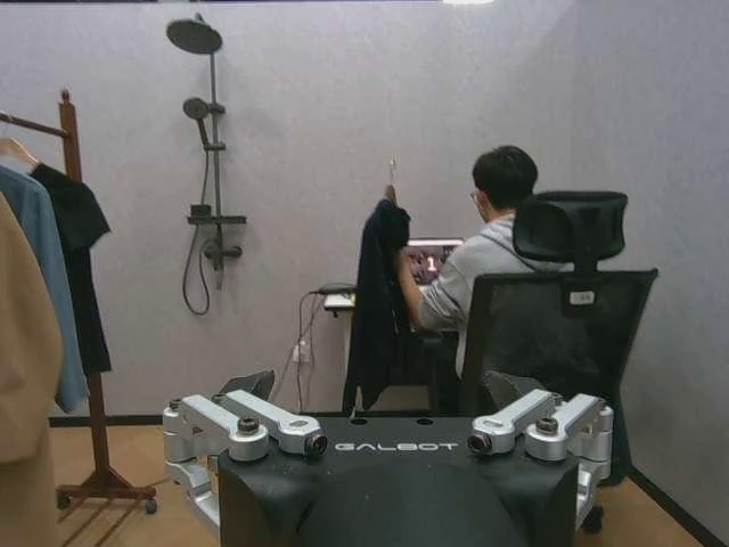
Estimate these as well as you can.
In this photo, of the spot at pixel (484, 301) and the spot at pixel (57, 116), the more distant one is the spot at pixel (57, 116).
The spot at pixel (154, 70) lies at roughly 2.25 m from the camera.
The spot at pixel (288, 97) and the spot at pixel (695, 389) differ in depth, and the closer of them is the spot at pixel (695, 389).
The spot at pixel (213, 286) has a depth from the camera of 2.36 m.
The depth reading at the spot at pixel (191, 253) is 2.35 m.
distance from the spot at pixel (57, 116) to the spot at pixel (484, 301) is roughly 2.37 m
